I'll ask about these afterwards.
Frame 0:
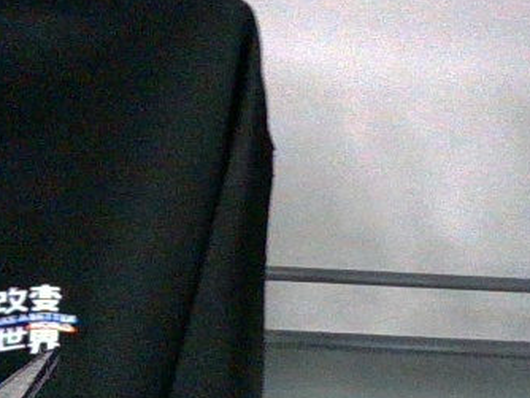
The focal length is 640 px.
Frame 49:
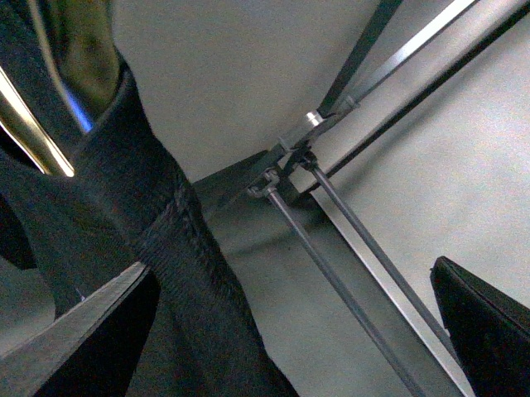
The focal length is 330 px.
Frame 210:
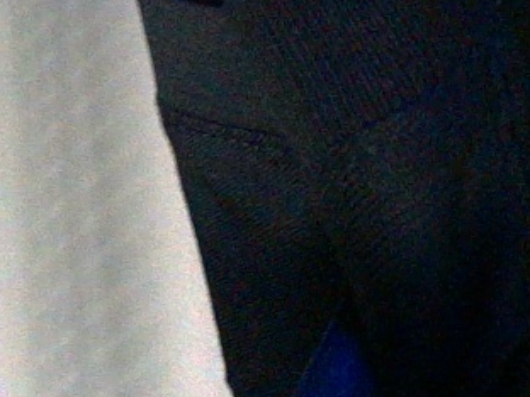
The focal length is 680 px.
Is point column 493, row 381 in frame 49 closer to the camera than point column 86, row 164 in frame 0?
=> yes
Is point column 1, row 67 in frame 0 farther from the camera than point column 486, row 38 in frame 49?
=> no
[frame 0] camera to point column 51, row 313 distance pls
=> 333 mm
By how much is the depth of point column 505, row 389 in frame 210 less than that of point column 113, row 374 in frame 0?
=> 271 mm
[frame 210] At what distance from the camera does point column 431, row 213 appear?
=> 72 mm
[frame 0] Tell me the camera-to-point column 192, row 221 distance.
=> 329 mm
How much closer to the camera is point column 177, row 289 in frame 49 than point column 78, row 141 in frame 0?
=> 213 mm
